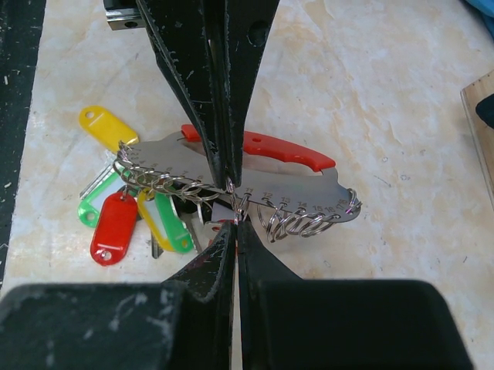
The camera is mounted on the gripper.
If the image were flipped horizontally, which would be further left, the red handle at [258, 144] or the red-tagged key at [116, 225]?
the red handle
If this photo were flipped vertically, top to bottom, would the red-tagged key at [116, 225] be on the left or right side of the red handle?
left
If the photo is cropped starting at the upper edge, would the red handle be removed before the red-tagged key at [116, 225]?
yes
